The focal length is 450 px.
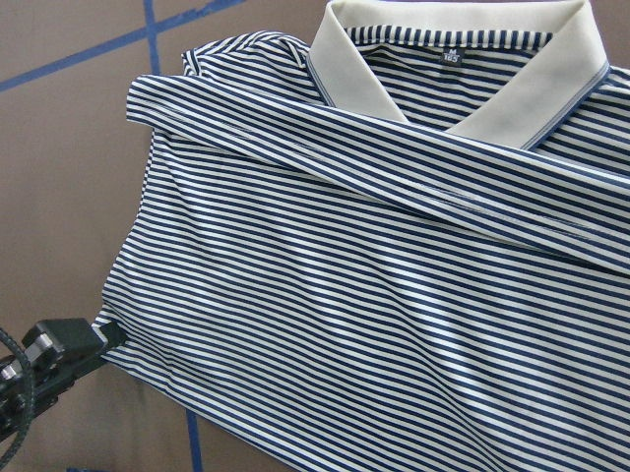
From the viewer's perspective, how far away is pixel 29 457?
0.47 meters

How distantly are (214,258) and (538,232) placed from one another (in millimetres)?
238

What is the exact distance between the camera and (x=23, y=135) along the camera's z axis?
461 mm

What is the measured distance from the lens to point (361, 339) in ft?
1.05

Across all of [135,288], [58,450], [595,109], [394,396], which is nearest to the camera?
[595,109]

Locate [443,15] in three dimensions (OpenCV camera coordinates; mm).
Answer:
(83, -143, 296)

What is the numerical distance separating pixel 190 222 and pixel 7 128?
10.06 inches

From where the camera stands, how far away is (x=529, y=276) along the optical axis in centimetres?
27.9

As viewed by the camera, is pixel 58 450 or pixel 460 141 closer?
pixel 460 141

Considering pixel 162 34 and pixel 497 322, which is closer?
pixel 497 322

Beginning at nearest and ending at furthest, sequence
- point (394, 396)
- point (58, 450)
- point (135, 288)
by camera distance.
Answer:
point (394, 396)
point (135, 288)
point (58, 450)

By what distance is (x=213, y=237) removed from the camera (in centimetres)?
36.7

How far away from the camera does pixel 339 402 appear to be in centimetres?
33.2

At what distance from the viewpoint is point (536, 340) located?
27.9cm

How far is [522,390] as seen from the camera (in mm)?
283

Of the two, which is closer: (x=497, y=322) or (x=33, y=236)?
(x=497, y=322)

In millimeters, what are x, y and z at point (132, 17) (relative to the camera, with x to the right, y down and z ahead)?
(-166, -196, 410)

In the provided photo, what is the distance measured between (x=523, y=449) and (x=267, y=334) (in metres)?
0.19

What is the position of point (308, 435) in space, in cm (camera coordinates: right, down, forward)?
(-0.6, 15.1, 34.3)

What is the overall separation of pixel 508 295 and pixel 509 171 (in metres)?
0.08

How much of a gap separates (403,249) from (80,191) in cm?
31.4

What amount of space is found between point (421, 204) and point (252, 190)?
13.2 centimetres

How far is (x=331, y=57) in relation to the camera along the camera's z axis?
31.9cm
